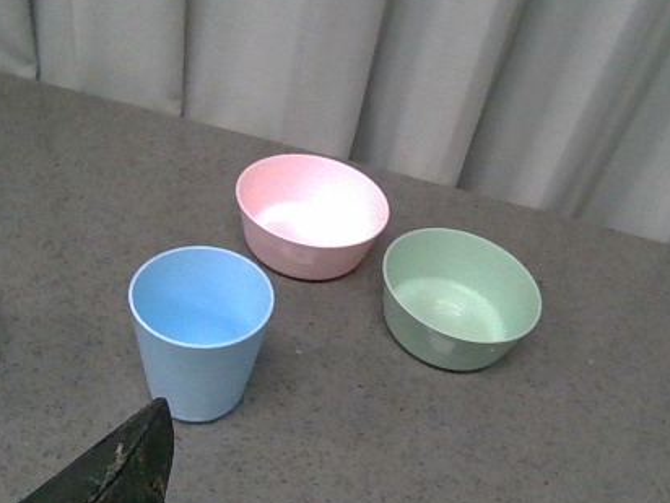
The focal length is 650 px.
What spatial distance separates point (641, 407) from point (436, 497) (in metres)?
0.194

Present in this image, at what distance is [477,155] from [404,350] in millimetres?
288

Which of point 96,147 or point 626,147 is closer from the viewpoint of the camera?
point 96,147

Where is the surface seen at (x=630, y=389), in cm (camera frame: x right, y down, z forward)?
(22.6, 10.6, 47.9)

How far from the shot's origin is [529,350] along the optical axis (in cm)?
49.1

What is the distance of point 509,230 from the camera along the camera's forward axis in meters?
0.618

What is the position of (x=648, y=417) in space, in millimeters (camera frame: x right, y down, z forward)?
(231, 123, 460)

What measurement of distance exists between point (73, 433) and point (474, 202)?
42.5 centimetres

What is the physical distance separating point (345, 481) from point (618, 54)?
43.5 cm

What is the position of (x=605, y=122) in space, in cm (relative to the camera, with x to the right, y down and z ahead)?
(26.9, -12.8, 63.0)

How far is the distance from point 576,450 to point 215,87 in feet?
1.531

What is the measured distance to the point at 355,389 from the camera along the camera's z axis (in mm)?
430

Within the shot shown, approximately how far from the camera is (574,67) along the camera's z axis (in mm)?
588

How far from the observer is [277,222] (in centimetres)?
55.2

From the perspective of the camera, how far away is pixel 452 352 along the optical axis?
434 mm

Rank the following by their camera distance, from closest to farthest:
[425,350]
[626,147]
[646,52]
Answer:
[425,350] < [646,52] < [626,147]

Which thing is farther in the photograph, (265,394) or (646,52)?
(646,52)

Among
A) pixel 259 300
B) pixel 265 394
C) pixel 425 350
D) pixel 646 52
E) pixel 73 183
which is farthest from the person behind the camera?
pixel 646 52

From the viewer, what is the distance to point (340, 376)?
0.437m

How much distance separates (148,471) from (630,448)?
0.429m

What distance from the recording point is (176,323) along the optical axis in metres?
0.404

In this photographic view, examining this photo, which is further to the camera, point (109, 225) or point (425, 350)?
point (109, 225)

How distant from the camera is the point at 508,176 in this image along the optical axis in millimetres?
679
